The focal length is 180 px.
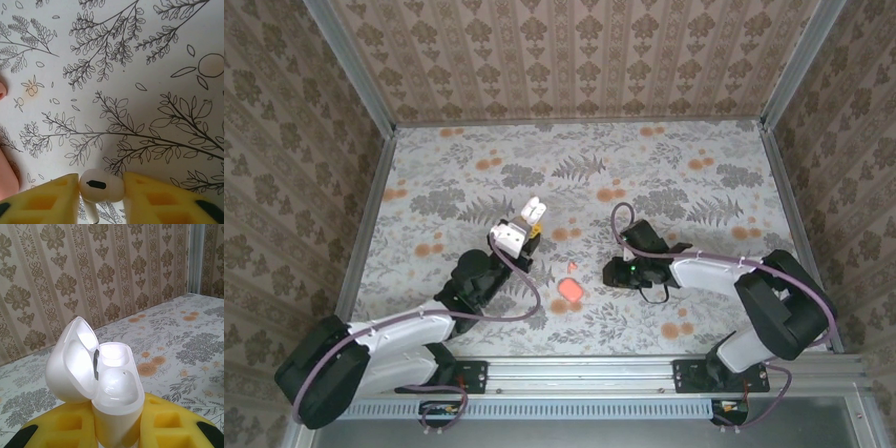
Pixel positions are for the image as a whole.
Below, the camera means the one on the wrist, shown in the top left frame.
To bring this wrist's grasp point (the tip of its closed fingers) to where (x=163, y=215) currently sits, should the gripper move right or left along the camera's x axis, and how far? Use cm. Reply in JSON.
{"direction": "right", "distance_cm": 2.2}

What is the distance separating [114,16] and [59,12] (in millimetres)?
31

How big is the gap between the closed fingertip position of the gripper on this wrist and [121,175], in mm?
10

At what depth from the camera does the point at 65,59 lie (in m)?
0.096

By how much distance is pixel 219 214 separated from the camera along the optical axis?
5.8 cm

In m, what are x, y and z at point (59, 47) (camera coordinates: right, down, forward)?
(-0.028, -0.035, 0.096)

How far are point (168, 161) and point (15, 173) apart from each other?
0.369ft

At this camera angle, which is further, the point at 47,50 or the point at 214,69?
the point at 47,50

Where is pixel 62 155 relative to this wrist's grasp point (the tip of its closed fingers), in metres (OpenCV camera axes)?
(-0.025, -0.009, 0.016)

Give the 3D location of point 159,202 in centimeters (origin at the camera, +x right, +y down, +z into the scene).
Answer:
(1.9, 3.6, 7.4)

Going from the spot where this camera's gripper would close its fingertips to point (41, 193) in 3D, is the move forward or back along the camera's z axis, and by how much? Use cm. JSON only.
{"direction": "back", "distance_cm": 2.3}

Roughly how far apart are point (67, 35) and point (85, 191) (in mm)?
77

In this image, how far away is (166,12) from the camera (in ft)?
0.238

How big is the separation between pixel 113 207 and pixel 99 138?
39mm

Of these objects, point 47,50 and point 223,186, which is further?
point 47,50

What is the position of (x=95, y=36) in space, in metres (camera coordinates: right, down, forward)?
(-0.008, -0.036, 0.086)

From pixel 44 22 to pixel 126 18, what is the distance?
0.047m

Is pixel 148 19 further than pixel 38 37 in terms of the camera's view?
No

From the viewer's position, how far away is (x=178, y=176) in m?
0.082

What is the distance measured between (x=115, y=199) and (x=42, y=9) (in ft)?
0.344

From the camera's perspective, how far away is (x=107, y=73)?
8.7cm

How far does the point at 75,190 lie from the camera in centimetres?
7.9

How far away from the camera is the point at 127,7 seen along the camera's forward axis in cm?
7.8

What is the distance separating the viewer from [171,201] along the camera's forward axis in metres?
0.071

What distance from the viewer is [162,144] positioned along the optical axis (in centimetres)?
8.3
